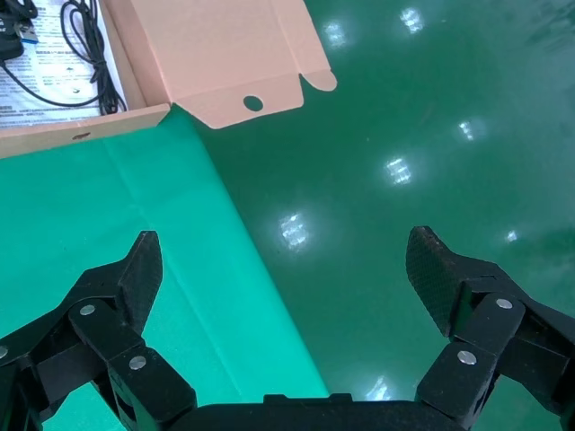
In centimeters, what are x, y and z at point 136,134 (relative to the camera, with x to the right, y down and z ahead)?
(-17.0, -9.1, 42.9)

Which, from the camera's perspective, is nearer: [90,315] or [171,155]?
[90,315]

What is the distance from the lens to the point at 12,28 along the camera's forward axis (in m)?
0.357

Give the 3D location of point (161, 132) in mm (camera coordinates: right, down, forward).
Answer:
(-147, -97, 446)

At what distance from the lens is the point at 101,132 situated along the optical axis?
395 millimetres

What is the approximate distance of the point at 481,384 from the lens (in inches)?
3.01

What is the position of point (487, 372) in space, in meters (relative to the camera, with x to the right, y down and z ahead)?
(0.039, 0.031, 0.080)

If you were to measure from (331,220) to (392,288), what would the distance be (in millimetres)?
147

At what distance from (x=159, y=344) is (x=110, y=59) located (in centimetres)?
31.2

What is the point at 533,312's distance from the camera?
0.104m

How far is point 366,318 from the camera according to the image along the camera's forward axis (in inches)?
22.03

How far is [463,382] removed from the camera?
0.077 meters

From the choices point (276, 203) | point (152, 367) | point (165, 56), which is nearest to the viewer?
point (152, 367)

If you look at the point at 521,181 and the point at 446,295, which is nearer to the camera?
the point at 446,295

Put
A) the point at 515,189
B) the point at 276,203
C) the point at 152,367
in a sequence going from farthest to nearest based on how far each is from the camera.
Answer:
the point at 515,189
the point at 276,203
the point at 152,367

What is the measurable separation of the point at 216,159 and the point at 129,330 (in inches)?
15.94

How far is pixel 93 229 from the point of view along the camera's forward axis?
0.384 meters

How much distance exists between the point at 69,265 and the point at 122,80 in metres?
0.209

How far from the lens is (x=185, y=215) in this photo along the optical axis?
44.1cm

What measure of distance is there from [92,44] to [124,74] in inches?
1.70

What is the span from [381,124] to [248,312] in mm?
394

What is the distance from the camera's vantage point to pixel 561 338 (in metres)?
0.096
